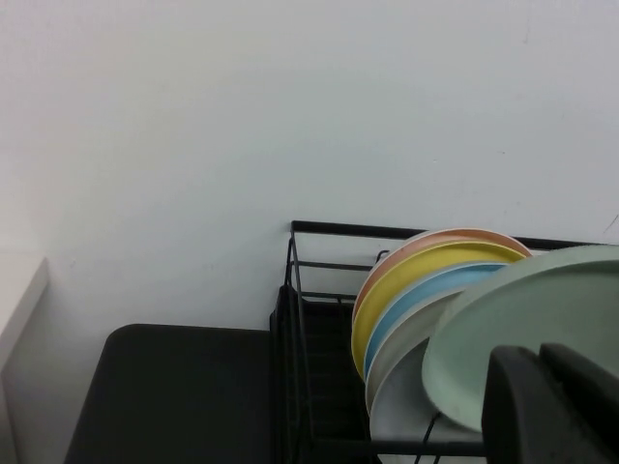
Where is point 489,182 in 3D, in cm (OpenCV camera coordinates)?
(21.2, -6.7, 67.5)

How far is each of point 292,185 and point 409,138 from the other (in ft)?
0.458

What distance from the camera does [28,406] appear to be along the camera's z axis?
799mm

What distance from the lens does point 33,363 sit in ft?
2.503

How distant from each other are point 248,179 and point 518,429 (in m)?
0.587

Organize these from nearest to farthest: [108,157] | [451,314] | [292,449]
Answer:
[451,314]
[292,449]
[108,157]

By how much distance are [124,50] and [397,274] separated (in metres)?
0.342

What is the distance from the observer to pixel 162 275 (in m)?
0.712

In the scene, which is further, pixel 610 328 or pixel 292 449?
pixel 292 449

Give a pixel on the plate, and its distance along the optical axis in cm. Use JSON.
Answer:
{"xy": [551, 310], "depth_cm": 42.5}

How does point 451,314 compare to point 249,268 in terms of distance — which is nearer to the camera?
point 451,314

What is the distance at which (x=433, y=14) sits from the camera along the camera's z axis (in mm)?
577

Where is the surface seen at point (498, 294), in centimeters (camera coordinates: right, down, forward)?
(13.6, 3.8, 41.3)

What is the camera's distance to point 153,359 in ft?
2.133

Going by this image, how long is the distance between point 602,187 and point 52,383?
73.2 centimetres

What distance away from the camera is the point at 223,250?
0.701 metres

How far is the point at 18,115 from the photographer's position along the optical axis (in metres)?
0.604

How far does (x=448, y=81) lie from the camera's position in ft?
2.010
